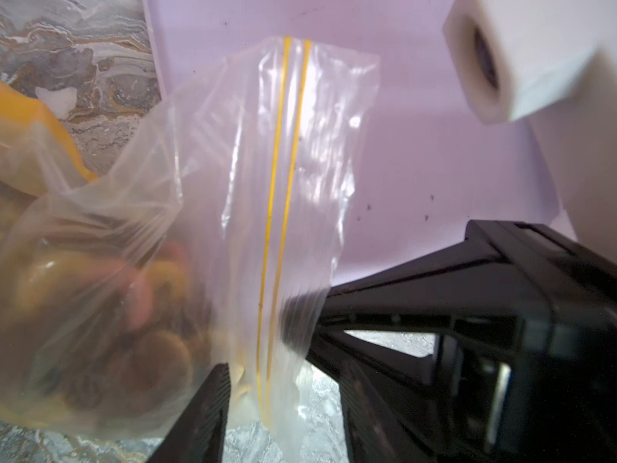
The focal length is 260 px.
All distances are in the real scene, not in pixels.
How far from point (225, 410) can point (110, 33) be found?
19.9 cm

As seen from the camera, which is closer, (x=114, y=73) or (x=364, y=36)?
(x=114, y=73)

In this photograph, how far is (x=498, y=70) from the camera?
0.071 m

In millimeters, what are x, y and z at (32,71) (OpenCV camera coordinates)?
(-158, -86, 133)

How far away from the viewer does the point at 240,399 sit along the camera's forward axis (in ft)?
0.418

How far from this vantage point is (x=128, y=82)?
0.146 meters

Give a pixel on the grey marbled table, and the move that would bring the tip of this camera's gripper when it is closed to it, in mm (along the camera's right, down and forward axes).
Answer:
(38, 41), offset (-147, -152, 38)

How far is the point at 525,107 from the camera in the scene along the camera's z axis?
7.3 cm

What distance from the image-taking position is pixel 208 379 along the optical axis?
82 millimetres

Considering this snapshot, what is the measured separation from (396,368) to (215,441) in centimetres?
7.0

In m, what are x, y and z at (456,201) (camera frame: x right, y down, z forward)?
(0.109, -0.021, 0.203)

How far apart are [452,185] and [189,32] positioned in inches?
8.03

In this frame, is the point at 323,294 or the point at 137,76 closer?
the point at 323,294

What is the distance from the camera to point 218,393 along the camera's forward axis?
78mm

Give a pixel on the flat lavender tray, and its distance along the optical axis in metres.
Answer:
[420,140], 0.195 metres

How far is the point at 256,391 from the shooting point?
0.127 meters

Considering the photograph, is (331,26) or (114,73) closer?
(114,73)

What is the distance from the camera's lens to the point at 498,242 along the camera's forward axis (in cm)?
10.0

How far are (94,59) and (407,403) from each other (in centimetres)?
22.8
